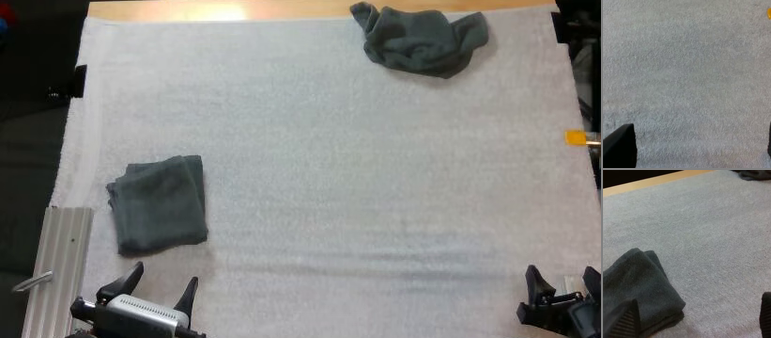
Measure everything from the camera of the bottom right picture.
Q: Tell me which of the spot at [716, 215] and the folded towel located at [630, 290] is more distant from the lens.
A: Comparing the spot at [716, 215] with the folded towel located at [630, 290], the object at greater depth is the spot at [716, 215].
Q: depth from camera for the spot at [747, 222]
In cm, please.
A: Along the camera's viewing axis, the spot at [747, 222] is 50.5 centimeters out.
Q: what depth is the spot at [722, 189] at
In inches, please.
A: The distance from the camera to the spot at [722, 189] is 24.4 inches.
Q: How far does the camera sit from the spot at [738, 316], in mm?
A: The camera is separated from the spot at [738, 316] by 341 millimeters.
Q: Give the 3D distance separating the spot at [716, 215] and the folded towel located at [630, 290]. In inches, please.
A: The real-world distance between the spot at [716, 215] and the folded towel located at [630, 290] is approximately 11.5 inches.
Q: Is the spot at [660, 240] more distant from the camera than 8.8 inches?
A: yes
